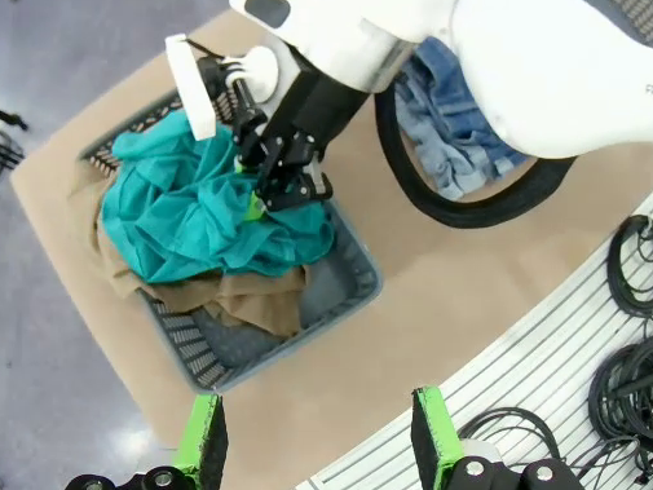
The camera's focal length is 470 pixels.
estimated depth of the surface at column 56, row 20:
1566 millimetres.
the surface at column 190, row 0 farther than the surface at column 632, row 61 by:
1394 millimetres.
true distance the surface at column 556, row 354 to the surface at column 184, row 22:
1606 millimetres.
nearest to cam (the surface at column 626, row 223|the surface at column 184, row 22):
The surface at column 626, row 223.
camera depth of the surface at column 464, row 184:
573 millimetres.
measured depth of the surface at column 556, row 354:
723 millimetres.
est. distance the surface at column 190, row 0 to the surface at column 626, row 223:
1614 millimetres.
